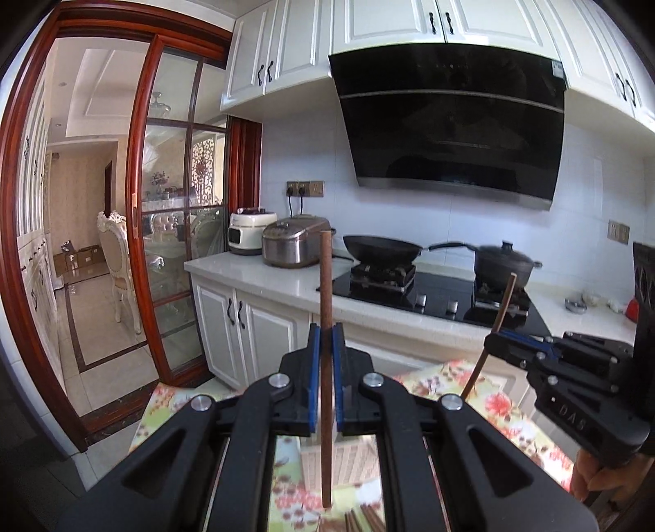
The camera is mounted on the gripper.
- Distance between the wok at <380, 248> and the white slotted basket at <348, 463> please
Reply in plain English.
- Straight line: 670 millimeters.
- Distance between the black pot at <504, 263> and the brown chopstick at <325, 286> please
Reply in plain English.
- Straight line: 775 millimeters.
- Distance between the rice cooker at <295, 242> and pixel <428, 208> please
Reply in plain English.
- Straight line: 632 millimeters.
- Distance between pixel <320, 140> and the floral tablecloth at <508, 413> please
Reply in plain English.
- Straight line: 1453 millimeters.
